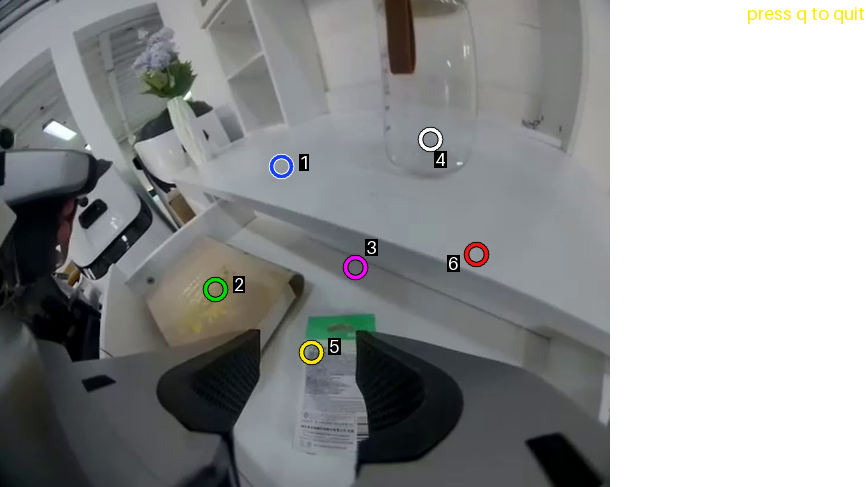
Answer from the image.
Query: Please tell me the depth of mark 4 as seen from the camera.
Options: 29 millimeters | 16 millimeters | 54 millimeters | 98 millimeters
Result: 98 millimeters
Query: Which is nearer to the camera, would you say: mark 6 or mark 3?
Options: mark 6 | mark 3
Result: mark 6
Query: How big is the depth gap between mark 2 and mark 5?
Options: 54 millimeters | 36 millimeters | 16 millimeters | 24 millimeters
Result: 54 millimeters
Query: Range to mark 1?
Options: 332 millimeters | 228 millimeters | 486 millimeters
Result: 228 millimeters
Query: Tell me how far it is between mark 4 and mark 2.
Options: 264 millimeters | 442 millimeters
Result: 264 millimeters
